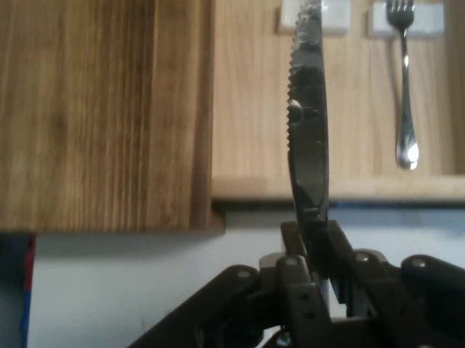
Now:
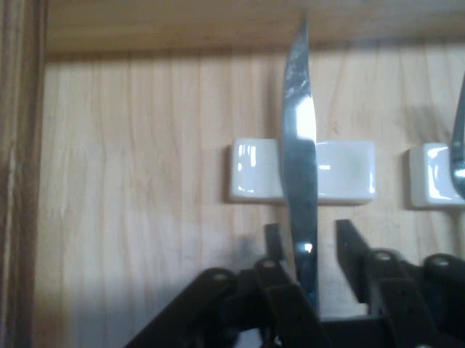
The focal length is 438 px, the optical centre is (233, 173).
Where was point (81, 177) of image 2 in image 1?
hidden
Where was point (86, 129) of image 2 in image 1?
out of view
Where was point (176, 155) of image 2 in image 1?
[252, 12]
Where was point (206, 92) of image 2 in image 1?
out of view
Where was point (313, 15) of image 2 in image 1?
out of view
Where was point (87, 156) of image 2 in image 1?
hidden
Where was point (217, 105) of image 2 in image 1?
out of view
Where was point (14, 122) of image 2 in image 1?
out of view
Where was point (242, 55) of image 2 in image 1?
out of view
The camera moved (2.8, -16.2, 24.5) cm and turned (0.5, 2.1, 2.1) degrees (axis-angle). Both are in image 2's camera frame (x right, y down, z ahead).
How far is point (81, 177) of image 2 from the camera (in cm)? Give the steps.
Match in image 1: hidden, so can't triangulate
Depth by eye ≈ 23.9 cm
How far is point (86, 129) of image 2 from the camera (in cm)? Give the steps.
Match in image 1: out of view, so can't triangulate
Depth by eye ≈ 24.4 cm
